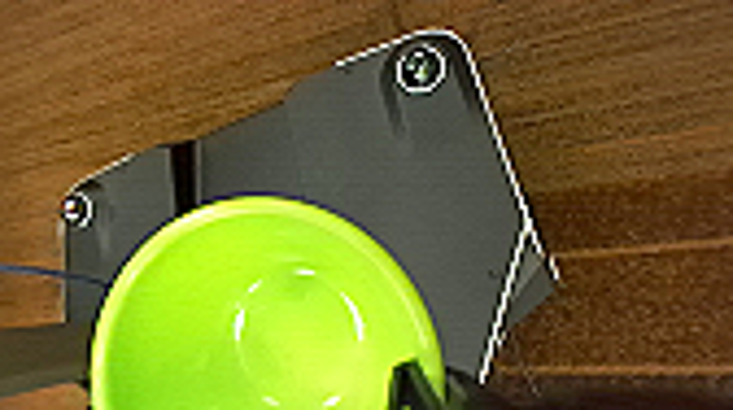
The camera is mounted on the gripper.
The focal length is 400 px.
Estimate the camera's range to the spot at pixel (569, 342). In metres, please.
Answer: 0.559 metres
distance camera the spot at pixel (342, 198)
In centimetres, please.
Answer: 45.2 centimetres
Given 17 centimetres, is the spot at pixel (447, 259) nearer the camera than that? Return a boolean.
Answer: false
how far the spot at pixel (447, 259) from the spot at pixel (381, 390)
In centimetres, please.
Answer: 25.4 centimetres
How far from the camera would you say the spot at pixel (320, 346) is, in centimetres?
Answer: 16.7 centimetres
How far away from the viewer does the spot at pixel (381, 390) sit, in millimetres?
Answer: 166 millimetres
